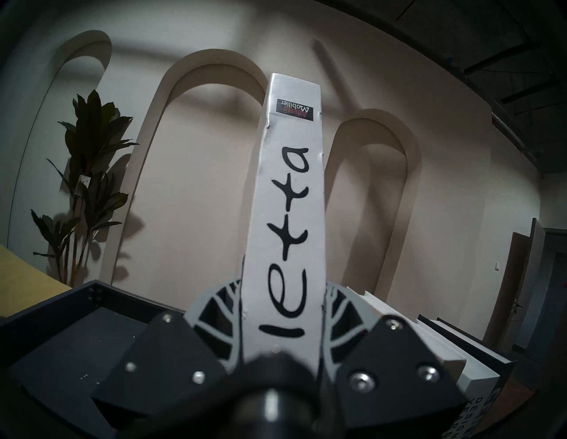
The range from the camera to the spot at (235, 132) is 5.3ft.
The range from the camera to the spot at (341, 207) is 5.7ft.
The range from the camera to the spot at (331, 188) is 5.7ft.
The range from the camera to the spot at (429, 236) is 5.4ft.
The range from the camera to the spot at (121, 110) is 4.3ft.
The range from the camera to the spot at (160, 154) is 5.0ft.
